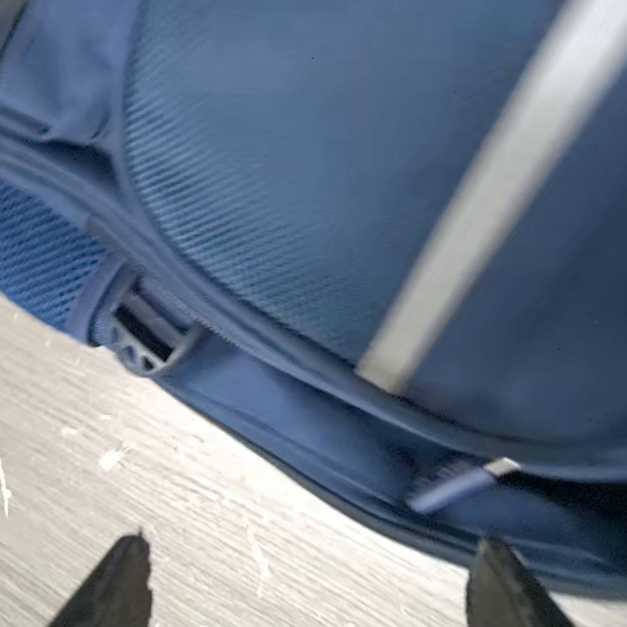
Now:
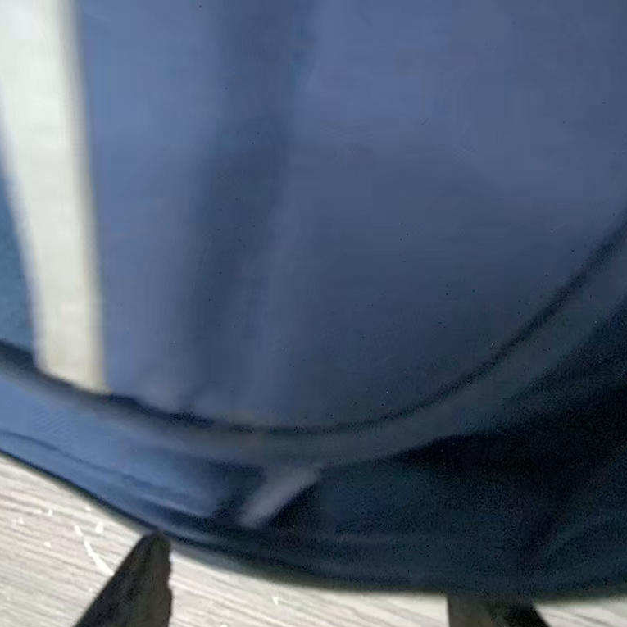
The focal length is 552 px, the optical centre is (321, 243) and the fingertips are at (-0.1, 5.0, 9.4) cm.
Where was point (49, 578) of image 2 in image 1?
[206, 555]
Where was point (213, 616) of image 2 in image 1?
[344, 615]
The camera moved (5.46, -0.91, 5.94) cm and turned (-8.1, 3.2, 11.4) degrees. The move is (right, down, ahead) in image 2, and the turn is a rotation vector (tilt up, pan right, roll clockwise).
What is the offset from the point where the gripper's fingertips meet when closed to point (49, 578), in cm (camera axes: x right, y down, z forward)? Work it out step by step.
Same point in image 1: (206, 555)
Lens distortion: small
Corrected for the turn = (206, 555) rotated by (8.1, -3.2, -11.4) degrees = (236, 480)
Shift in x = 236 - 49 = 187 px
Pixels from centre = 236 - 321 = -85 px
Depth = (focal length * move right - pixels from centre * move ahead) / shift = (552 * 5.46 - (-85) * 5.94) / 187 = (3013.92 - (-504.9)) / 187 = 3518.82 / 187 = 18.8 cm
Right of the camera ≈ -9.2 cm
Down from the camera ≈ 10.7 cm
Offset = (right, down, depth) - fingertips = (-9.2, 10.7, 18.8) - (-0.1, 5.0, 9.4) = (-9.1, 5.7, 9.4) cm
Between the fingers? no
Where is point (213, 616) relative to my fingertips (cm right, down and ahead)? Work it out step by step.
Same point in image 1: (344, 615)
Lens distortion: small
Corrected for the turn = (344, 615) rotated by (8.1, -3.2, -11.4) degrees = (373, 502)
Shift in x = 373 - 213 = 160 px
Pixels from centre = 373 - 321 = 52 px
Depth = (focal length * move right - pixels from centre * move ahead) / shift = (552 * 5.46 - 52 * 5.94) / 160 = (3013.92 - 308.88) / 160 = 2705.04 / 160 = 16.9 cm
Right of the camera ≈ -3.3 cm
Down from the camera ≈ 10.7 cm
Offset = (right, down, depth) - fingertips = (-3.3, 10.7, 16.9) - (-0.1, 5.0, 9.4) = (-3.2, 5.7, 7.5) cm
Between the fingers? no
